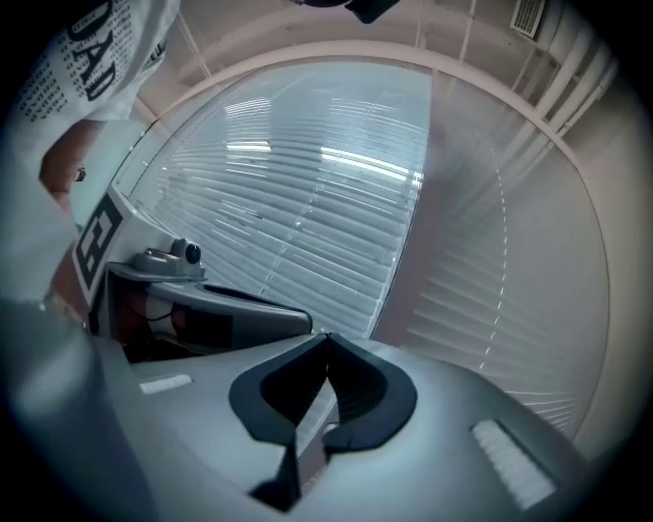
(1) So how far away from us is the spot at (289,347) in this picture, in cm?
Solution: About 8.3 cm
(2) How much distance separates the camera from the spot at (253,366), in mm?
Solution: About 62 mm
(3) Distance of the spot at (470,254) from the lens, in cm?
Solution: About 19.4 cm
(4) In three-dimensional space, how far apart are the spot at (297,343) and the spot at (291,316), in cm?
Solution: About 1.9 cm
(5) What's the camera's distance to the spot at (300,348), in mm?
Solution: About 84 mm
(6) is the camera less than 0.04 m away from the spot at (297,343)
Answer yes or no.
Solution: No
